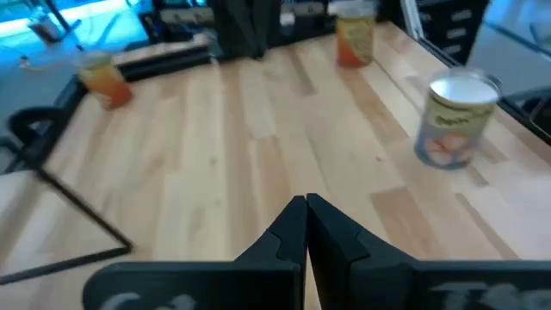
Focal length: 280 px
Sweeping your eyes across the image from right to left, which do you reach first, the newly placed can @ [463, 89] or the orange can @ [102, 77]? The newly placed can.
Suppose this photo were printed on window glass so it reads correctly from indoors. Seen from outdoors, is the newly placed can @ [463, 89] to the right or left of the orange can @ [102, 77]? Left.
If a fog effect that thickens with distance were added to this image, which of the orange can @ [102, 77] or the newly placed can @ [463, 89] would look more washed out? The orange can.
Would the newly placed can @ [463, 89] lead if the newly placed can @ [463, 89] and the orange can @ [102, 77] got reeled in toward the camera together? Yes.
